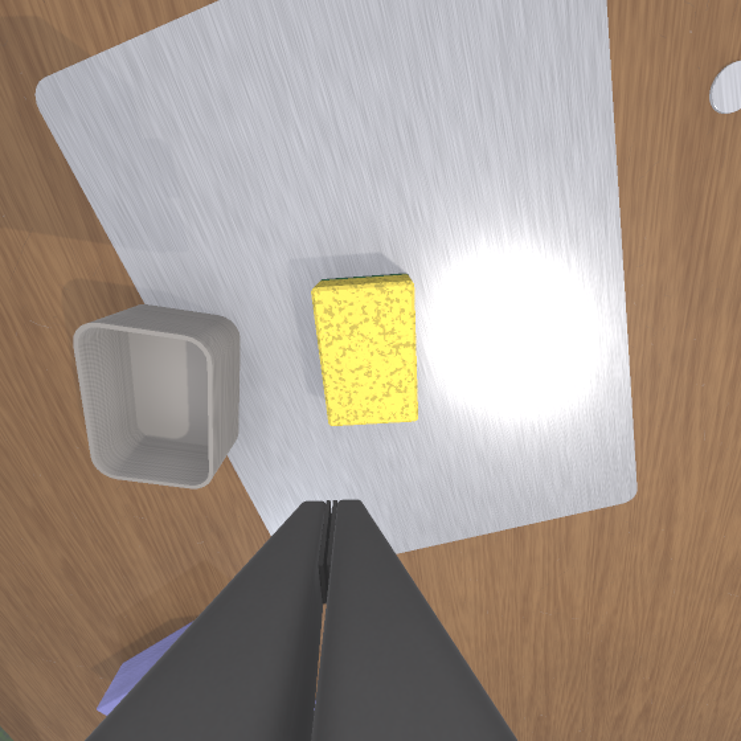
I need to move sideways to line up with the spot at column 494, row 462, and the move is 107 mm to the right.
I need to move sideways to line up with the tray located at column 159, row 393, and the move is 135 mm to the left.
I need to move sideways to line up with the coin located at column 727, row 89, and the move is 198 mm to the right.
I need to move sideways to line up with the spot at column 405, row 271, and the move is 35 mm to the right.
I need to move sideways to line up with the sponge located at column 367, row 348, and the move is 11 mm to the right.
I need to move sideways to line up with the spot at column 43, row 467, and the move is 243 mm to the left.
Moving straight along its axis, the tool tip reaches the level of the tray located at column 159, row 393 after 163 mm.
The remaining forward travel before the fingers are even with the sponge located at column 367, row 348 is 127 mm.
